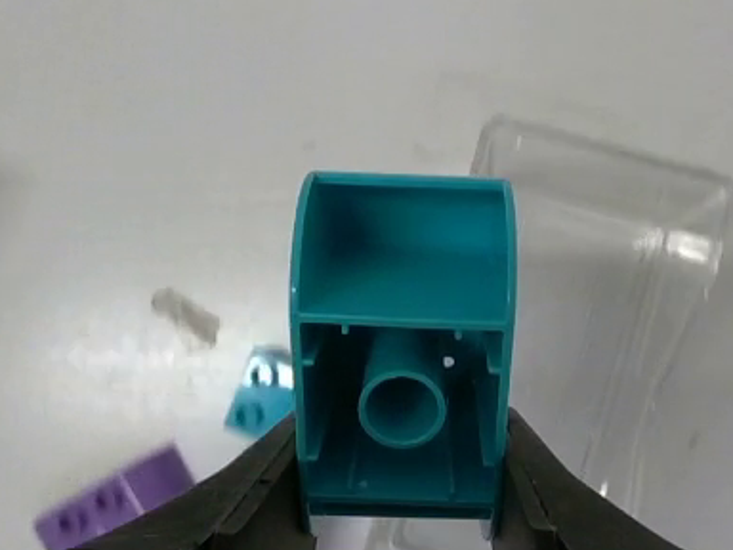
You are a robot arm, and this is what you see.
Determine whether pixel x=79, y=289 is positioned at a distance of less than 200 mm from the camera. no
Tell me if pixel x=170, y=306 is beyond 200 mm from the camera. yes
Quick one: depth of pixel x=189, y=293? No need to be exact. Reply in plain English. I'd estimate 305 mm.
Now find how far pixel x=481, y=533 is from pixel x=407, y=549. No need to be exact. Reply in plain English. The distance is about 29 mm.
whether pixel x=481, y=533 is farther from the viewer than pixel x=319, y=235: yes
